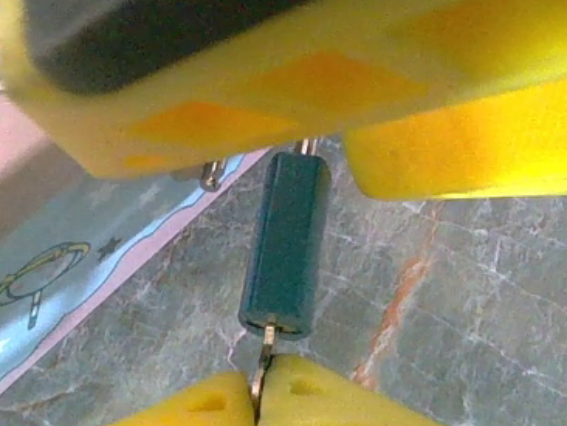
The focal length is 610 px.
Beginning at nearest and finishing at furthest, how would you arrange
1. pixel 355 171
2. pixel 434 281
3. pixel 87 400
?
pixel 355 171 < pixel 87 400 < pixel 434 281

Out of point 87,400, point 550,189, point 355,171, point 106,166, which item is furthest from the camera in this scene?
point 87,400

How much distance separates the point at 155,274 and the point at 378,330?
56 millimetres

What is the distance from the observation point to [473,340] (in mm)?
154

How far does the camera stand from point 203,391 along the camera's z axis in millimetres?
84

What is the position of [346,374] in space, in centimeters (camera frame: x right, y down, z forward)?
(1.5, 3.8, 14.7)

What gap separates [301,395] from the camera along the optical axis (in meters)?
0.082

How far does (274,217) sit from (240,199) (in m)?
0.073

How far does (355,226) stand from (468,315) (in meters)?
0.035

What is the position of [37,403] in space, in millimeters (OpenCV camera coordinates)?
(-55, 43, 137)

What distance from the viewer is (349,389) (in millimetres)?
84

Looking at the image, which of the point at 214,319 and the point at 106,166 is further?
the point at 214,319

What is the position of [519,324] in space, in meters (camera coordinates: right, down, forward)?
(0.059, 0.027, 0.157)

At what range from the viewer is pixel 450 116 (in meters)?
0.095

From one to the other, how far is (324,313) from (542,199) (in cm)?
7.1

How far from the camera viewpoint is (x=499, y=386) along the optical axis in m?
0.150

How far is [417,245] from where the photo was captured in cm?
16.3

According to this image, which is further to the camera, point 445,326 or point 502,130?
point 445,326

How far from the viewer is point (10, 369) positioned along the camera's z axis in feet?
0.443

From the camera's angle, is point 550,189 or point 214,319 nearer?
point 550,189

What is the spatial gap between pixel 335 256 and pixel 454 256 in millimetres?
31

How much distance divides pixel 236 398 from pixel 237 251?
0.251 feet

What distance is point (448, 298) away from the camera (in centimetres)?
15.8
